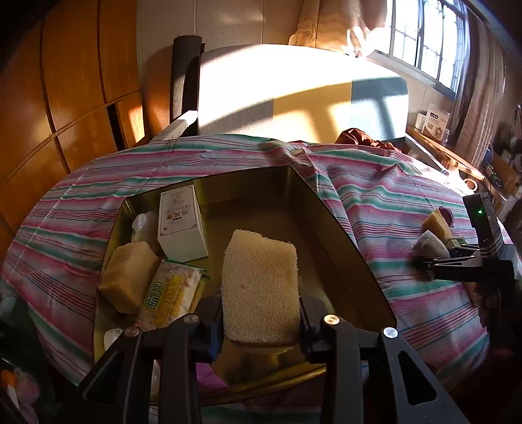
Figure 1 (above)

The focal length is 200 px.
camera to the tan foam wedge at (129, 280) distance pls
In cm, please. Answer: It's roughly 17.2 cm from the lens.
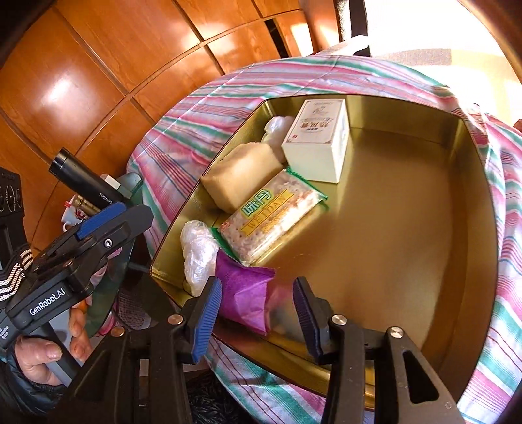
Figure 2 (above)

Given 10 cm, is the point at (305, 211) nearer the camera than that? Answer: No.
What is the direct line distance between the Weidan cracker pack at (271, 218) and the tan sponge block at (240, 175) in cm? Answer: It comes to 5.4 cm.
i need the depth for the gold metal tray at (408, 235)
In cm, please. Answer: Close to 14.2 cm.
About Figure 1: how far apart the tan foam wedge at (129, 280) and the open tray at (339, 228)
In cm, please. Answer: Somewhere around 23.8 cm.
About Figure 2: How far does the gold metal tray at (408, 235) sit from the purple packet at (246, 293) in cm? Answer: That's roughly 14.9 cm.
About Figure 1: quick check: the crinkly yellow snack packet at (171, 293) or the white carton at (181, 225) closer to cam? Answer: the crinkly yellow snack packet
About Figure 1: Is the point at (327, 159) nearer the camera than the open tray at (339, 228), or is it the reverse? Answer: That would be the open tray at (339, 228).
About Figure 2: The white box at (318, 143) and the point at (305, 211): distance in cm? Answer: I'd say 6.5 cm.
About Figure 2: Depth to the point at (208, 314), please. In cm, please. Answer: The camera is 8.8 cm from the point at (208, 314).
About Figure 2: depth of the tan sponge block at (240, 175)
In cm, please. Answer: I'd say 19.3 cm.
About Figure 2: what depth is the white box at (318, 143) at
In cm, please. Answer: Estimated at 16.4 cm.
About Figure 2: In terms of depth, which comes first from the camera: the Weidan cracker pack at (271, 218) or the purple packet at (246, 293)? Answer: The purple packet, it seems.
